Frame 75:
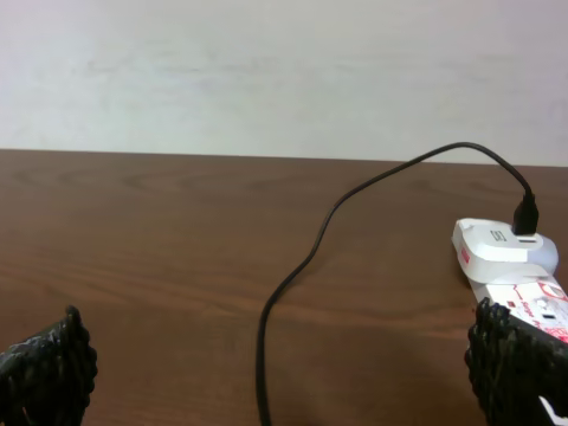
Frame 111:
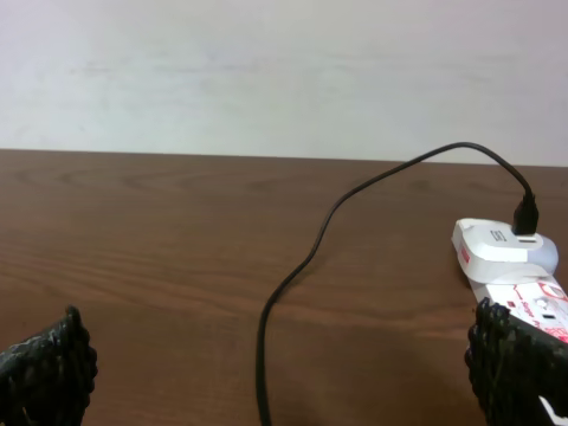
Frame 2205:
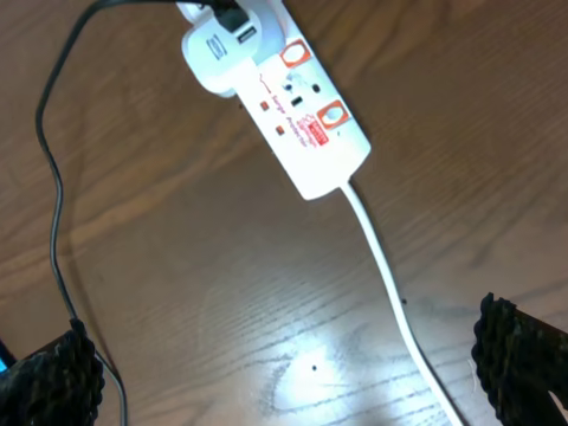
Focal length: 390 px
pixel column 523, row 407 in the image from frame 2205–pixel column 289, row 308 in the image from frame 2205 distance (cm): 27.0
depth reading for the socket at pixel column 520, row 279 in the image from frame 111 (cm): 31.3
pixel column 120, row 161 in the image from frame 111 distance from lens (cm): 64.4
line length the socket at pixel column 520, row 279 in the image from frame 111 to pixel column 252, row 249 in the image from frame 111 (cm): 24.7
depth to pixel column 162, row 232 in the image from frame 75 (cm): 45.0
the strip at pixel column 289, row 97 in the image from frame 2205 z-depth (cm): 28.8
